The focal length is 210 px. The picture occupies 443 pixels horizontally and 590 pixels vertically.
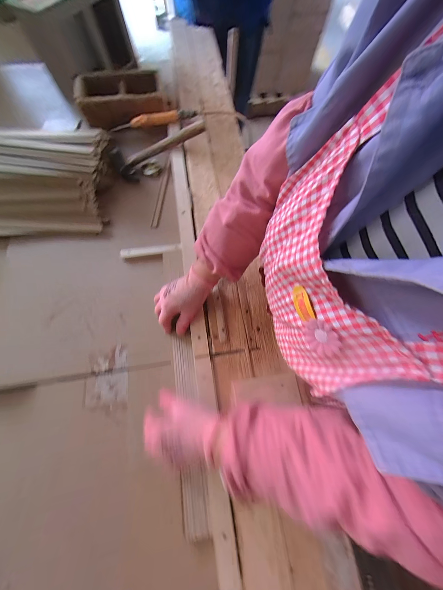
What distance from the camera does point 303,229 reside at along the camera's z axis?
0.197 m

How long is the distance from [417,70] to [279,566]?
23.21 inches

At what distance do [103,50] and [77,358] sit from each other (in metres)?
0.938

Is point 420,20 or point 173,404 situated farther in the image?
point 173,404

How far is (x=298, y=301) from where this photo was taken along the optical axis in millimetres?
220

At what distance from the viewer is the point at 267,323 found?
1.475 ft

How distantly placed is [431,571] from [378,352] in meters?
0.179

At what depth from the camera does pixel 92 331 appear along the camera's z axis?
452 mm

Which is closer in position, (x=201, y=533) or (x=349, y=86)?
(x=349, y=86)

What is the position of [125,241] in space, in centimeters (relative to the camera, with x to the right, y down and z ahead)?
(-23.7, -13.3, 51.6)

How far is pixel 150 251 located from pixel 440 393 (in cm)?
51.8

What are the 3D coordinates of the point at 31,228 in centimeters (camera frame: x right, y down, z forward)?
(-47.2, -16.4, 51.8)

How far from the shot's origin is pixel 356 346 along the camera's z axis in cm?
18.4

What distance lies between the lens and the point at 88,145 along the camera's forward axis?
0.514 meters

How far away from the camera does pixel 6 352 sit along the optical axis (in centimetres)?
43.2

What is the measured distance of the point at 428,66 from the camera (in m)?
0.109

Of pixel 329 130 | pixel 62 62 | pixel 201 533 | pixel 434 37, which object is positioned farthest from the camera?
pixel 62 62

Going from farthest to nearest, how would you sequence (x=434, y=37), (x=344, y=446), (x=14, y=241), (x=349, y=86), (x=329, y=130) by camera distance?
(x=14, y=241) > (x=344, y=446) > (x=329, y=130) > (x=349, y=86) > (x=434, y=37)

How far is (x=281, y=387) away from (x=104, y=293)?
17.22 inches

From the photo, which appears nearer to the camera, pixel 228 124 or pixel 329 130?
pixel 329 130

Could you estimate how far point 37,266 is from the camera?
0.493 meters

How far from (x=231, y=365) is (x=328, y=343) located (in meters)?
0.242

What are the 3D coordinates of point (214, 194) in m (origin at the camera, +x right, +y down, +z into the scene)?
(-0.019, -0.266, 0.550)
